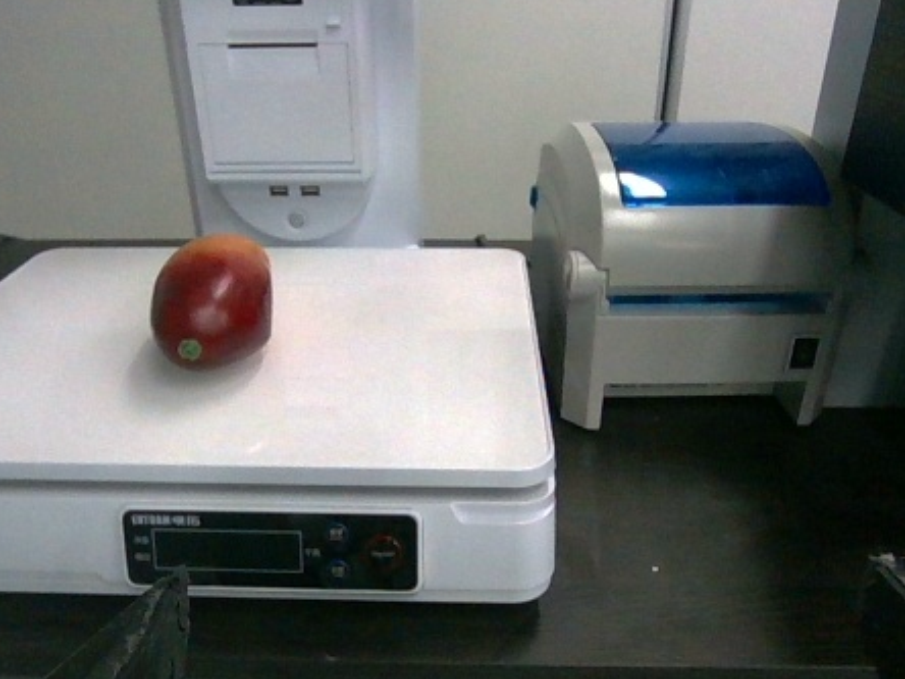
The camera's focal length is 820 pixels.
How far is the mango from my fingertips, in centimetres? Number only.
33.2
